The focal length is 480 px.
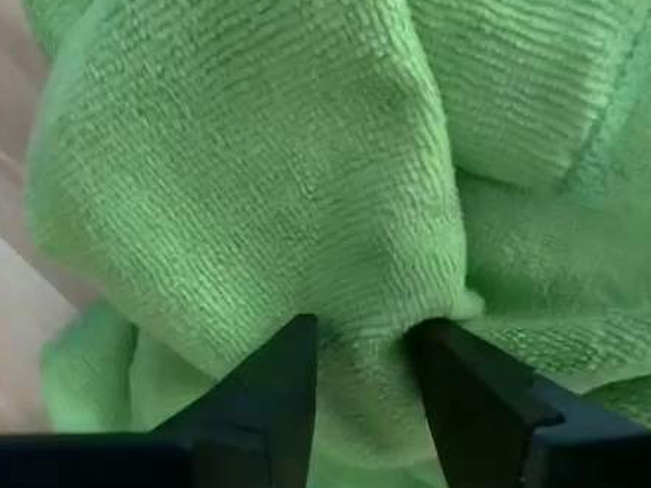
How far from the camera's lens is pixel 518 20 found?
0.279 ft

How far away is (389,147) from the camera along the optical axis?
9.0 centimetres

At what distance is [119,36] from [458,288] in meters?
0.082

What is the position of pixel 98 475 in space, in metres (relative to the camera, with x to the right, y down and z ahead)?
(-0.017, 0.017, 0.035)

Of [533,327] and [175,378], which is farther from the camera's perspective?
[175,378]

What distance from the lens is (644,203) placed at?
101 mm

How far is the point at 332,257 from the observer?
10.1 cm

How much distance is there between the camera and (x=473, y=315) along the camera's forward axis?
0.107 meters

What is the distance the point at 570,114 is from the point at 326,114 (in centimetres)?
4.5

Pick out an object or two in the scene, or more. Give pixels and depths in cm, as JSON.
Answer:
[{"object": "green towel", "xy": [332, 163], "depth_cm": 9.5}]

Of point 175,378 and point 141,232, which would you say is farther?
point 175,378

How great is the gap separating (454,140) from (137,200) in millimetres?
65

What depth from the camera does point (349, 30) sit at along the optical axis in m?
0.082

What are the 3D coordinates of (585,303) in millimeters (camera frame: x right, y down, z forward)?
(58, 13, 106)

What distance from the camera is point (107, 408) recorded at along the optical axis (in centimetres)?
14.6

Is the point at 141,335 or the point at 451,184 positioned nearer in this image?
the point at 451,184

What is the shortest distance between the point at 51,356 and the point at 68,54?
0.097m

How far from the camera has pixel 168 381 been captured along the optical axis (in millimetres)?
132
